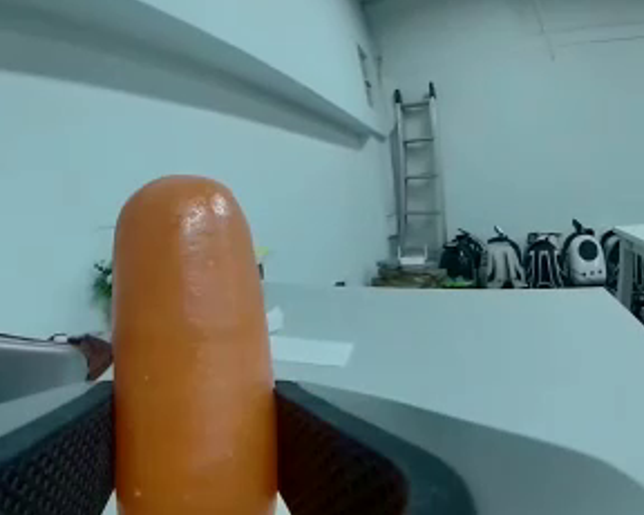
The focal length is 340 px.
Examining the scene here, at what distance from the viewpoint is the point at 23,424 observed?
55 mm

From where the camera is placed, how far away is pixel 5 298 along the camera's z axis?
42.5cm

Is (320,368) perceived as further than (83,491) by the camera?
Yes

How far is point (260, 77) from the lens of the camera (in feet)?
3.804

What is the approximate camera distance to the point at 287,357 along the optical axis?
0.557 m

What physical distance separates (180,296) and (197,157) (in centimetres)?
95.2

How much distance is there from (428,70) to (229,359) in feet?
12.417

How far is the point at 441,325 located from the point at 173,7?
2.926 ft

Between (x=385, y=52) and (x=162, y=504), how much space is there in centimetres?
395.9

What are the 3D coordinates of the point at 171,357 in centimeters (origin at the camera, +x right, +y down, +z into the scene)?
(-3.9, 2.8, 8.4)

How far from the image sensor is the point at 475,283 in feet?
9.290

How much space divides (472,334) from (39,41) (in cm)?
98.7

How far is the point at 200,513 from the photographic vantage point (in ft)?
0.265

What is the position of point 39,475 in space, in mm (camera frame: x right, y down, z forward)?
(-54, 50, 50)

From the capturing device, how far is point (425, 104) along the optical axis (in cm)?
327.0

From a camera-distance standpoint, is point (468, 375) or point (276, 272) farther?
point (276, 272)

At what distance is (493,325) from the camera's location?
2.041ft

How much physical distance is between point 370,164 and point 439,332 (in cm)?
266.8

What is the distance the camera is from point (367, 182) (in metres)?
2.983

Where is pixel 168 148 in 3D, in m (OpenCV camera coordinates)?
(-0.399, -0.292, 0.809)

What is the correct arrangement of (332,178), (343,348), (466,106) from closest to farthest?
(343,348) → (332,178) → (466,106)

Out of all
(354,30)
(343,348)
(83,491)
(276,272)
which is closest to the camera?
(83,491)
